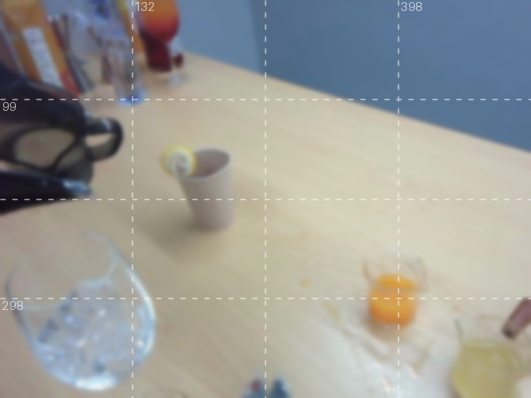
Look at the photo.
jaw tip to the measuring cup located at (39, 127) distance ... 0.269 m.
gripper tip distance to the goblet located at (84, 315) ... 0.243 m.
